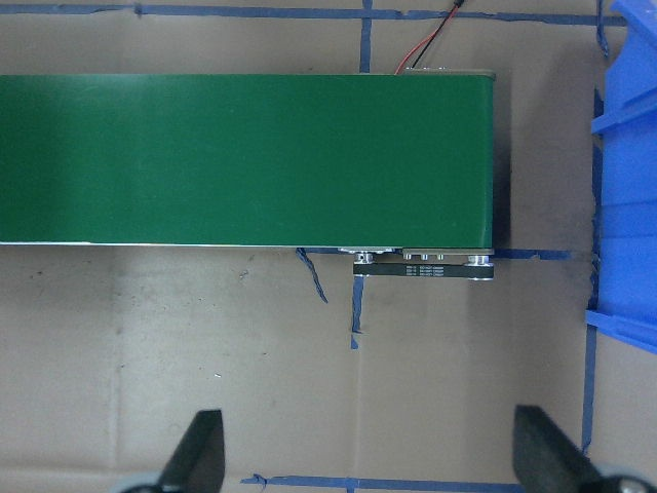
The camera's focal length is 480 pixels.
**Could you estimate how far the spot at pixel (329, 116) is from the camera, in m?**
Around 0.411 metres.

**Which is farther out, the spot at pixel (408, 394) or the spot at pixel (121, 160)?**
The spot at pixel (408, 394).

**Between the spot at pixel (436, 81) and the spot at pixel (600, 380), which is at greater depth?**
The spot at pixel (600, 380).

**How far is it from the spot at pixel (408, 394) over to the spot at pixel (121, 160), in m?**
Around 0.355 metres.

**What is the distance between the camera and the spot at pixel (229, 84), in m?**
Around 0.412 metres.

